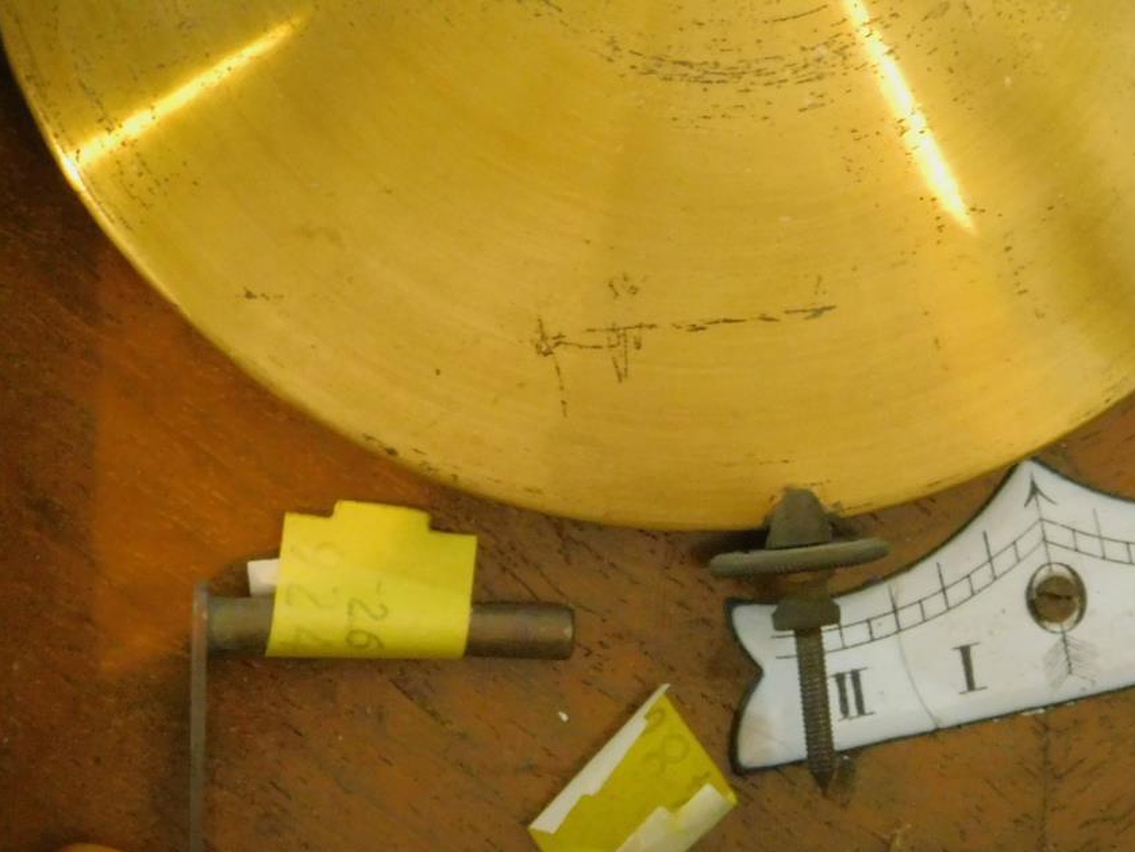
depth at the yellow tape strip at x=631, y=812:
43.1 cm.
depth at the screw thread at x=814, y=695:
42.0 cm.
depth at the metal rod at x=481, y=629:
42.2 cm.
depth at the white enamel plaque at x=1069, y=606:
43.4 cm.
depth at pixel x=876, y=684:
43.3 cm.
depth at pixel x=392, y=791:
43.0 cm.
